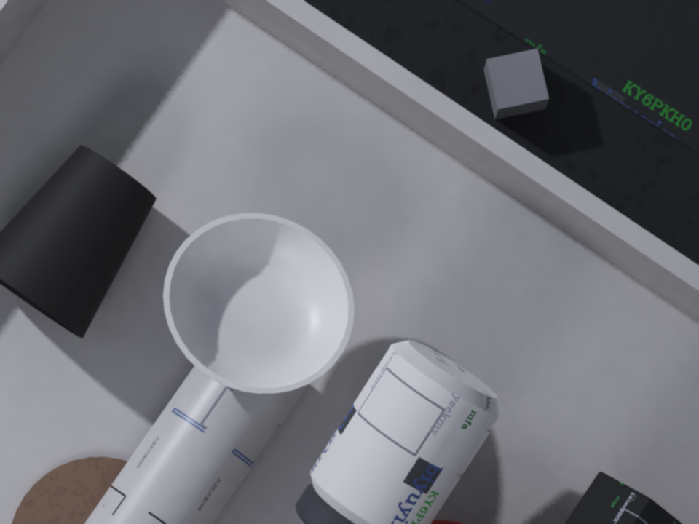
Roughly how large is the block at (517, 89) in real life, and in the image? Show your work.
True size ≈ 3.2 cm
Endpoints: (510, 55), (522, 113)
Apparent size = √((522 - 510)² + (113 - 55)²) = 59 px
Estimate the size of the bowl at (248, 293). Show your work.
True size ≈ 9.5 cm
Endpoints: (190, 235), (325, 370)
Apparent size = √((325 - 190)² + (370 - 235)²) = 191 px
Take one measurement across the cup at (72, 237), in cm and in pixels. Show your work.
True size ≈ 8.3 cm
Endpoints: (28, 303), (119, 168)
Apparent size = √((119 - 28)² + (303 - 168)²) = 163 px
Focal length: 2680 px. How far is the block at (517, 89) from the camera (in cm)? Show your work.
Depth = focal length × true size / apparent size = 2680 × 3.2 / 59 = 145.4 cm
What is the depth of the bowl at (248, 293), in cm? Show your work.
Depth = focal length × true size / apparent size = 2680 × 9.5 / 191 = 133.3 cm
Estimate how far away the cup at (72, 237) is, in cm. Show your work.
Depth = focal length × true size / apparent size = 2680 × 8.3 / 163 = 136.5 cm
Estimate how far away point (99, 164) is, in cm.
135.6
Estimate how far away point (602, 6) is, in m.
2.076
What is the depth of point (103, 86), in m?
1.420
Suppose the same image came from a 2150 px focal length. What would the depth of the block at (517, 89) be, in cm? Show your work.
Depth = focal length × true size / apparent size = 2150 × 3.2 / 59 = 116.6 cm
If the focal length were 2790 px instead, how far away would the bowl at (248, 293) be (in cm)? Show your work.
Depth = focal length × true size / apparent size = 2790 × 9.5 / 191 = 138.8 cm
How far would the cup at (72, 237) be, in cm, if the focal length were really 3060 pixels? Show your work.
Depth = focal length × true size / apparent size = 3060 × 8.3 / 163 = 155.8 cm
